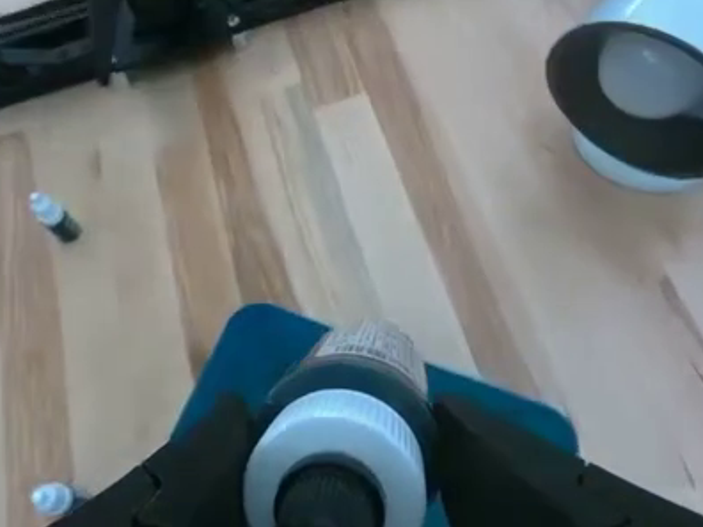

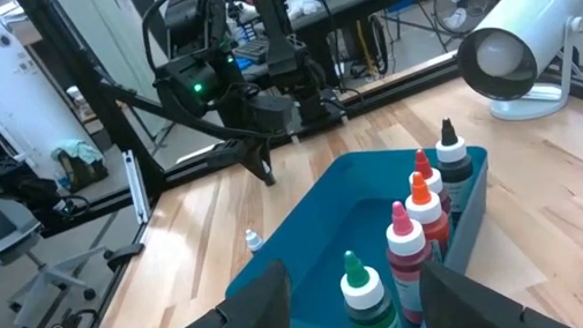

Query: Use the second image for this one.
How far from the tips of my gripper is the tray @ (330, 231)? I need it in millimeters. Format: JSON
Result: {"estimate_mm": 361}
